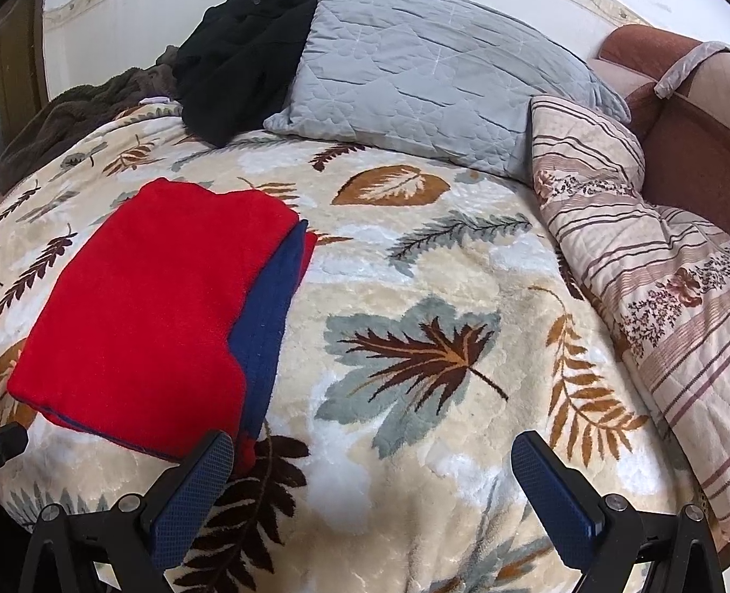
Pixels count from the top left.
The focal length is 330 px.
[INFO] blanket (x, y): (418, 425)
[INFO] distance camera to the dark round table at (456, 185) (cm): not in frame
